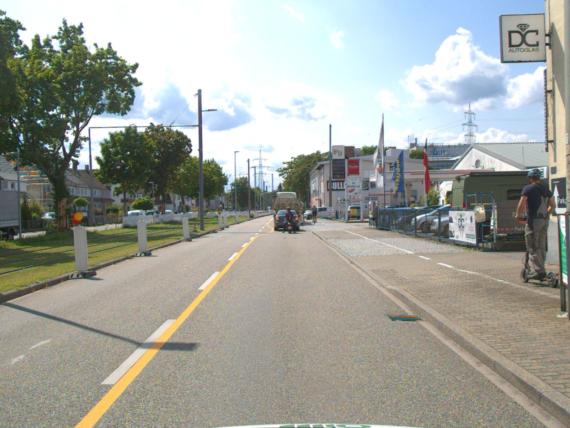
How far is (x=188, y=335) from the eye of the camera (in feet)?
23.3

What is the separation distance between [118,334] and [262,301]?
2.94 m

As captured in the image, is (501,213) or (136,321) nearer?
(136,321)

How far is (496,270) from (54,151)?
1532 inches

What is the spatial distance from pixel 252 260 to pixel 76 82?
25921mm

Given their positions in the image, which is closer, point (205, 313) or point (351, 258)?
point (205, 313)

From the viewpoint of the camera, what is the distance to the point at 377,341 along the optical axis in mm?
6899

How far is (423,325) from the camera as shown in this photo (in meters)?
7.88

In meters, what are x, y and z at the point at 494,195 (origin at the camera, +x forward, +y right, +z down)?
(22.45, 8.22, -0.68)

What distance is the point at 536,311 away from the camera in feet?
25.3

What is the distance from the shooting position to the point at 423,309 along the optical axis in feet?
28.4

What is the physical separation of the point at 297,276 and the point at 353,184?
45.8 meters

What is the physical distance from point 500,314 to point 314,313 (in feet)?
8.73

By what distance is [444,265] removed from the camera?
14.6 m

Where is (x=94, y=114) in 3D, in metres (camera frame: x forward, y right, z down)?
(40.71, -13.38, -6.68)

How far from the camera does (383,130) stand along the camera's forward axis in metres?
35.2

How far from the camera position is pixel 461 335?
6.85 meters

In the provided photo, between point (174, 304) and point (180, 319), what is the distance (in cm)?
96

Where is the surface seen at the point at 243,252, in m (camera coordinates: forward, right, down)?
(19.85, -1.45, 1.26)

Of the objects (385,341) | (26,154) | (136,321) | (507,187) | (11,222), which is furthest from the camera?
(26,154)

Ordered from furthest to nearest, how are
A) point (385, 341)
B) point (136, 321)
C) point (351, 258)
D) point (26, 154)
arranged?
point (26, 154)
point (351, 258)
point (136, 321)
point (385, 341)

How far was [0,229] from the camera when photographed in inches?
1243

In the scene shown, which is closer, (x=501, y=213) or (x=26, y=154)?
(x=501, y=213)
